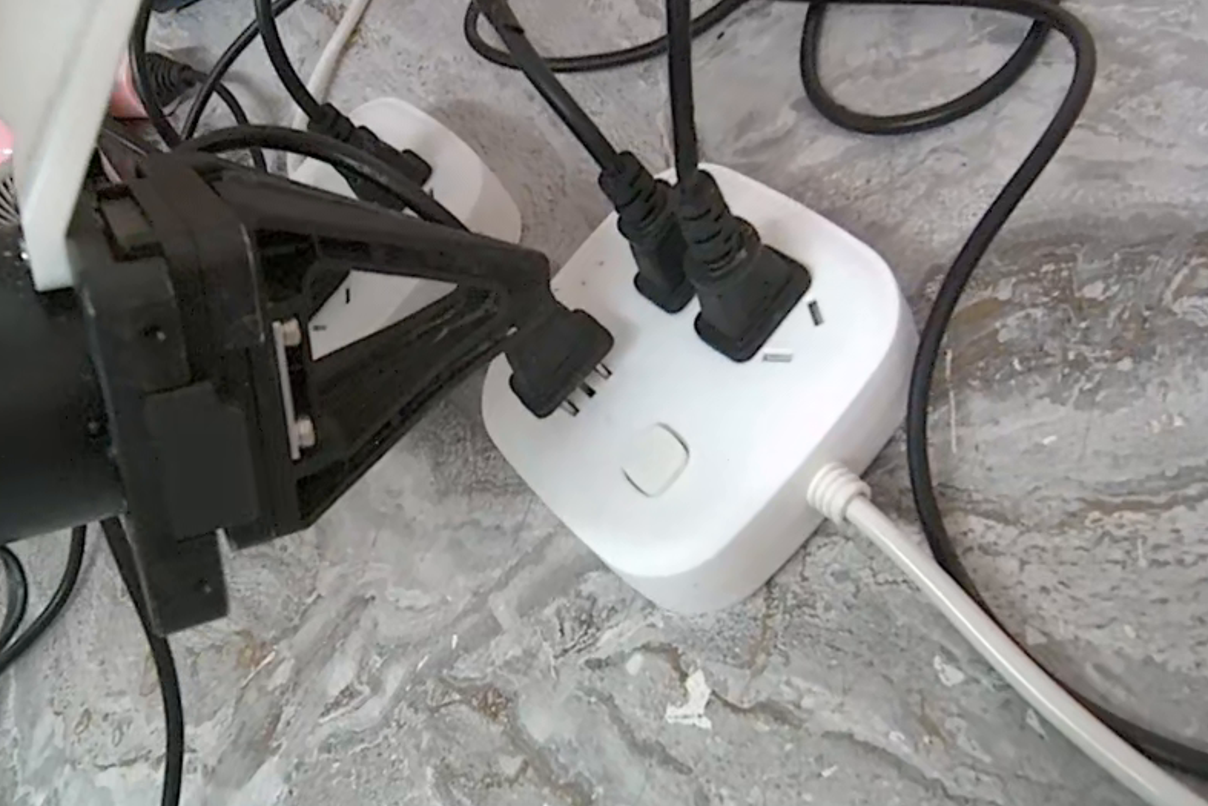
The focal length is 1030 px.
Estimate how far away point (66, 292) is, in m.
0.182
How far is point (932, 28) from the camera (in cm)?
31.2
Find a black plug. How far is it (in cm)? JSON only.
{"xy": [562, 343], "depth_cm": 25.8}
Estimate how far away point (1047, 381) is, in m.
0.247
